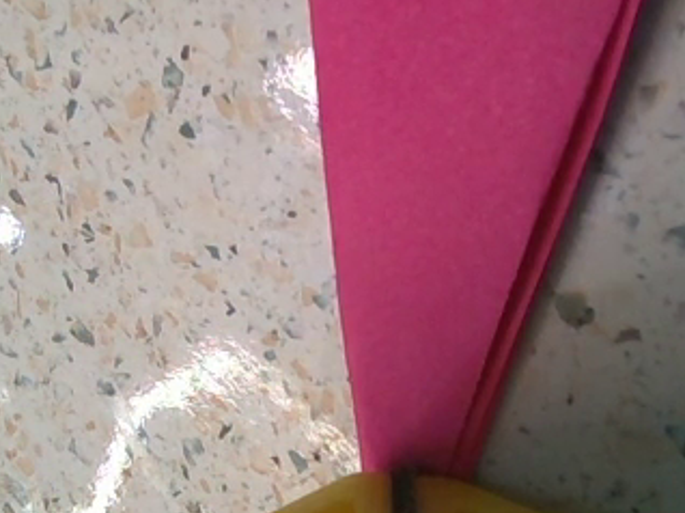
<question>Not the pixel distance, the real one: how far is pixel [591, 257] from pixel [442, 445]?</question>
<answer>25 mm.</answer>
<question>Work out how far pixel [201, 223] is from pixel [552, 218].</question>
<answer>44 mm.</answer>
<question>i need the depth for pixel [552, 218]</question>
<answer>74 mm.</answer>
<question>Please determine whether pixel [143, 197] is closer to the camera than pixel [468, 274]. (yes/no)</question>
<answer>No.</answer>
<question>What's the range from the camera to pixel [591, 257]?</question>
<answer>75 mm.</answer>
